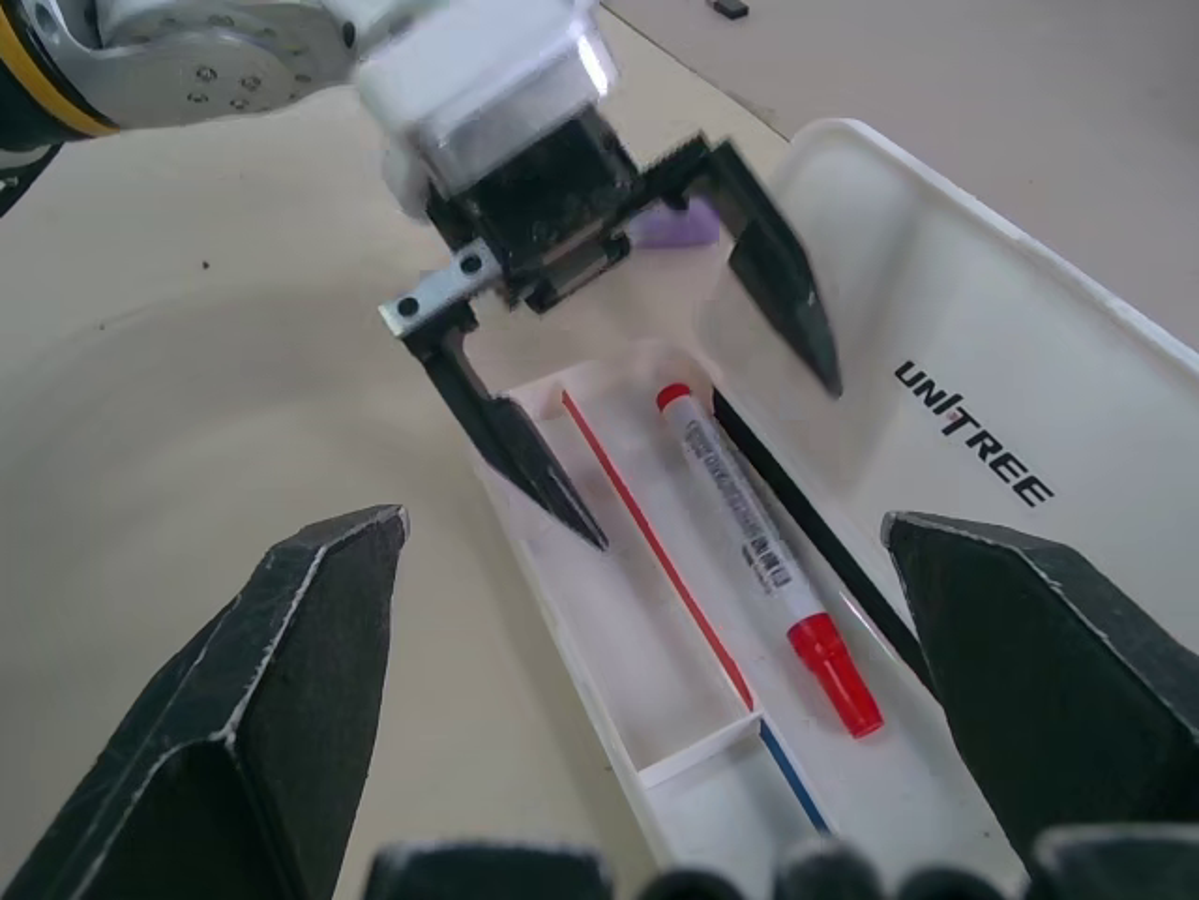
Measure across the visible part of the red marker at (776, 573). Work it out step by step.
True size: about 12.7 cm
Edge pixels: (665, 388), (871, 732)
Size in pixels = sqrt((871 - 665)^2 + (732 - 388)^2) = 401 px
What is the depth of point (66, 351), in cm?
31.3
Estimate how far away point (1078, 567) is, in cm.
7.3
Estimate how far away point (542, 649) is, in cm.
21.7
